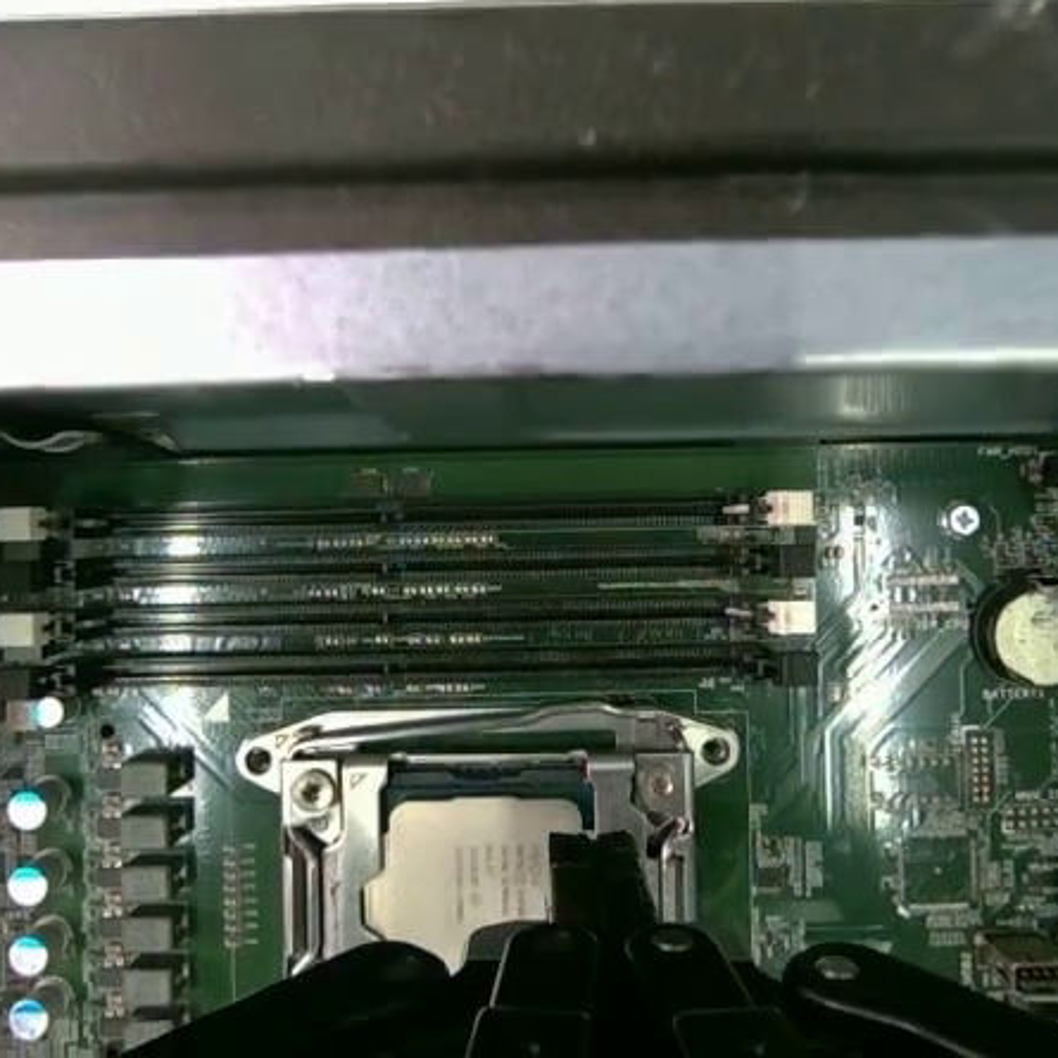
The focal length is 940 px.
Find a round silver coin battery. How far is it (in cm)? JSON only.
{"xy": [1040, 626], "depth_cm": 18.9}
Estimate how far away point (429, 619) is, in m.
0.193
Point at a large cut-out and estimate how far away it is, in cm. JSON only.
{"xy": [260, 761], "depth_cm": 19.3}
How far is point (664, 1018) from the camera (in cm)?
9.2
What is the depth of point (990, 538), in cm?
19.5
